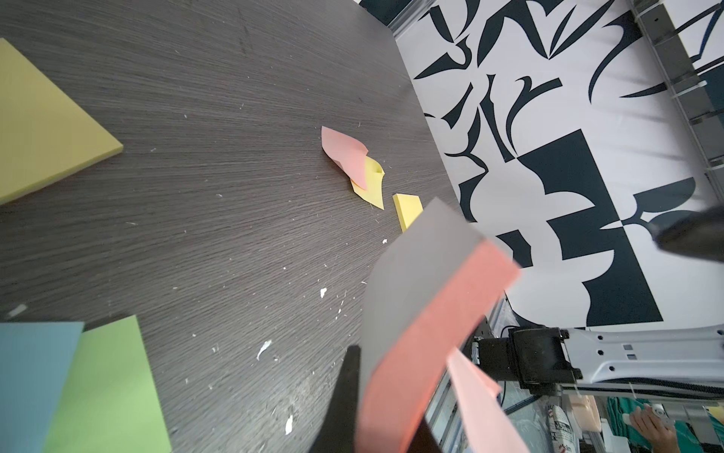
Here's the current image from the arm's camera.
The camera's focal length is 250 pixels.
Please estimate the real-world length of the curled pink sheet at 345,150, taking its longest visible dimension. 81 millimeters
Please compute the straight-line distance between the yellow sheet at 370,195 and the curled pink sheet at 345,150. 75 millimeters
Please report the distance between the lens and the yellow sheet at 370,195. 385 millimeters
